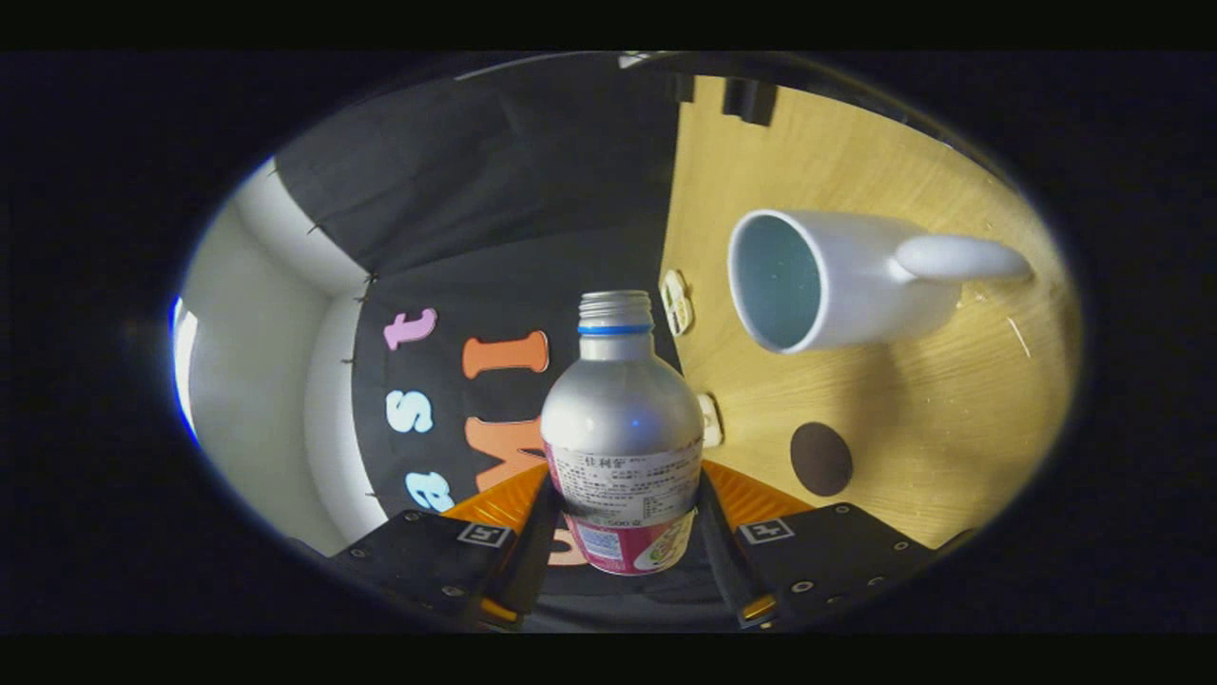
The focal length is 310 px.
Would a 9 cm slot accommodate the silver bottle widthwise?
yes
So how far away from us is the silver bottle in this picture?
The silver bottle sits 9.6 cm from the camera.
